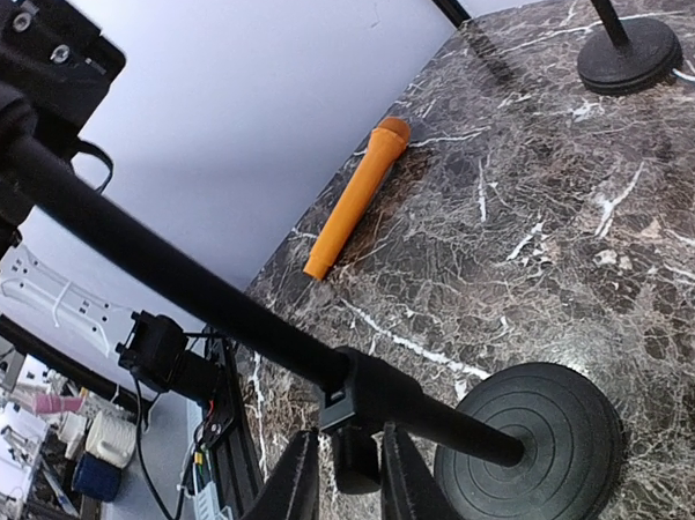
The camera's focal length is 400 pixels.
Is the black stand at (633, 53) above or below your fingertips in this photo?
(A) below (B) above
(B) above
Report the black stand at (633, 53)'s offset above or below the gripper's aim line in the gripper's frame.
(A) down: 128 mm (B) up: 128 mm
(B) up: 128 mm
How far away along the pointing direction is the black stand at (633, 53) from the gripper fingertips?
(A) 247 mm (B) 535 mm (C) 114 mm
(A) 247 mm
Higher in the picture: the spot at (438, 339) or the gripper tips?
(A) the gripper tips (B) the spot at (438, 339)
(B) the spot at (438, 339)
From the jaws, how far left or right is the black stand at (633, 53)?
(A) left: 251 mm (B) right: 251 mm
(B) right: 251 mm
